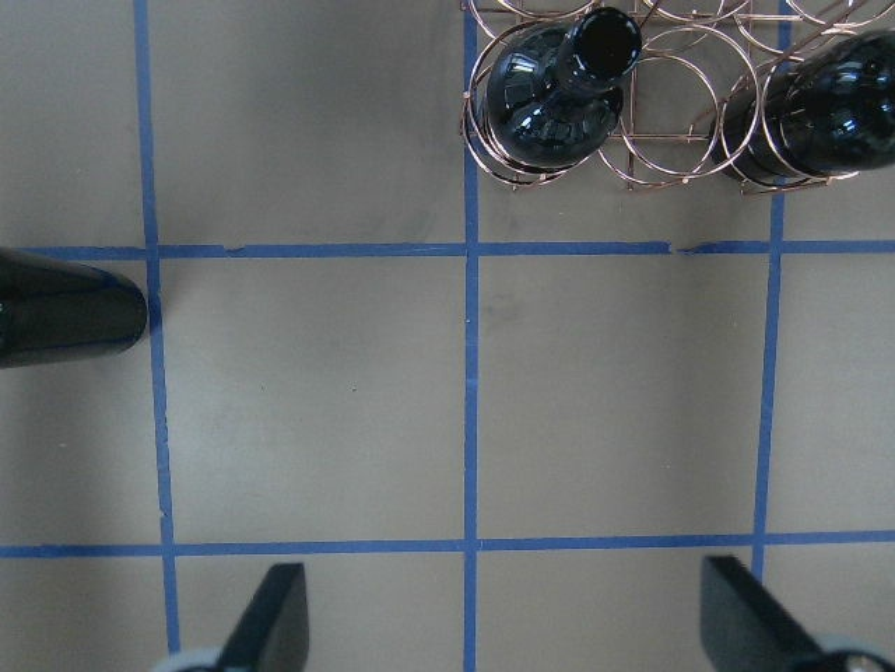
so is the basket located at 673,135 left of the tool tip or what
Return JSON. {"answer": false}
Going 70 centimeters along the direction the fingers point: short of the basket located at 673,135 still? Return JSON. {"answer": false}
